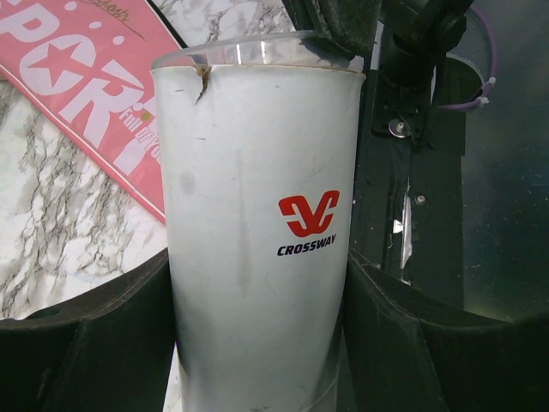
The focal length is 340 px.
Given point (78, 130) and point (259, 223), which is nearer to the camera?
point (259, 223)

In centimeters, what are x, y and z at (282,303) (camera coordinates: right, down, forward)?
(0.2, 2.6, 9.4)

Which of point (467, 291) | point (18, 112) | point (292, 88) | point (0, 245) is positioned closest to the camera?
point (292, 88)

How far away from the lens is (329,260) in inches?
3.92

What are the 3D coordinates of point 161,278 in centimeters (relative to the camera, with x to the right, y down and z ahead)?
(-3.8, 2.3, 11.1)

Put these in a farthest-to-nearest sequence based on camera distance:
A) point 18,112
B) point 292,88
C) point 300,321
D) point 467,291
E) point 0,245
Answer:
point 18,112, point 0,245, point 467,291, point 300,321, point 292,88

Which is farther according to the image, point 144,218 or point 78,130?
point 78,130

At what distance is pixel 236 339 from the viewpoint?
0.096 meters

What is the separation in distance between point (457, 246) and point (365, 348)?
1.013 feet

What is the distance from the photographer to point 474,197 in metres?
0.380

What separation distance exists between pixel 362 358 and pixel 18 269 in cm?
41.5

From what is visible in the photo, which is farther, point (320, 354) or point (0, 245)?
point (0, 245)

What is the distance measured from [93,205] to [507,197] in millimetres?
483

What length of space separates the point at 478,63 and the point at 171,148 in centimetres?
52.0

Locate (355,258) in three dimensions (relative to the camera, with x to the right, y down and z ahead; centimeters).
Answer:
(2.9, 1.8, 12.4)

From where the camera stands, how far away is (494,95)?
0.436m

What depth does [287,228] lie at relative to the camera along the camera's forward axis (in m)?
0.088

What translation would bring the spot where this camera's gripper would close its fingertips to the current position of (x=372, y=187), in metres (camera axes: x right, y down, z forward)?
(0.119, -0.045, 0.246)

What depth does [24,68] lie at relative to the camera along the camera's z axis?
44.8cm

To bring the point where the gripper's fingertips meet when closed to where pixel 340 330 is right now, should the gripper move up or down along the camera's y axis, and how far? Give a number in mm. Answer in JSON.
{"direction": "down", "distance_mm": 26}

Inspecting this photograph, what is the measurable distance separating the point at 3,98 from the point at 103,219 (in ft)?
0.870

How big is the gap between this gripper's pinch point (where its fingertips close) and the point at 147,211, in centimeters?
28.5

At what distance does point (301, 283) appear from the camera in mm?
95

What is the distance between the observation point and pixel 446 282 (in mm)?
344

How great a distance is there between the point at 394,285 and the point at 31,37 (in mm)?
597

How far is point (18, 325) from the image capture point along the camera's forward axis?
0.060m

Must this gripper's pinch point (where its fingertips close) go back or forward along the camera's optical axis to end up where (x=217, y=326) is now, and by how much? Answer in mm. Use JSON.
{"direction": "back", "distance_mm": 53}
